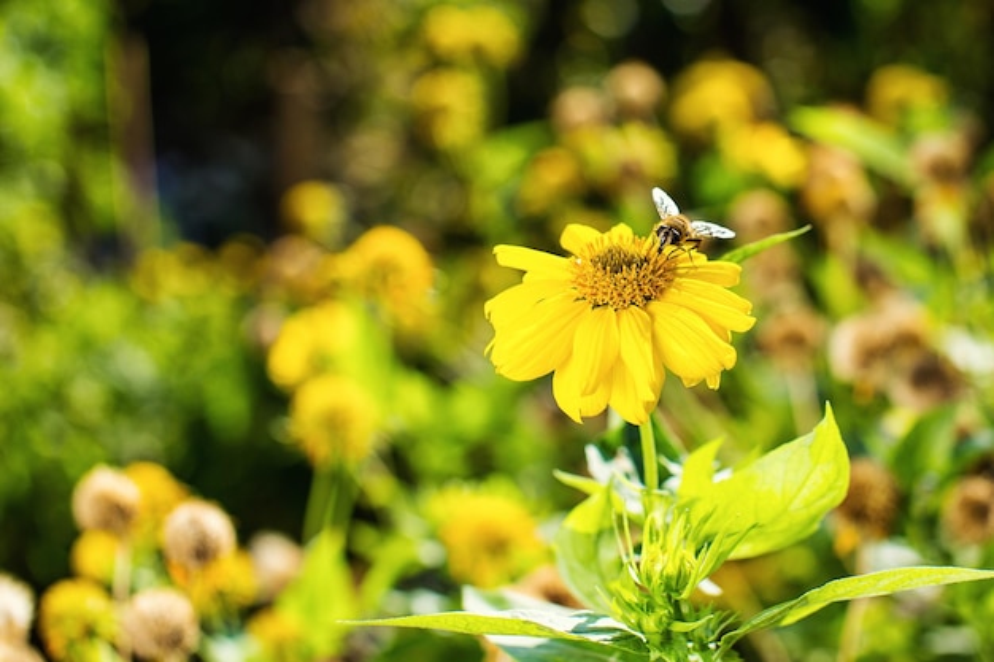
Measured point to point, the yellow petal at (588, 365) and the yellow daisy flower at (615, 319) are 1.1 cm apart.
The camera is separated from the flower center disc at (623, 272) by 39.0 cm.
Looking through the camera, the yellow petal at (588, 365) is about 37.4 cm away.
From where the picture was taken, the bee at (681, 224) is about 40.3 cm away.
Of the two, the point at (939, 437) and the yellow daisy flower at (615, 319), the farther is the point at (939, 437).
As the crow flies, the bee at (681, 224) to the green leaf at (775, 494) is 6.2 cm.
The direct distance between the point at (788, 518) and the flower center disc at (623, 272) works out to 6.3 cm.
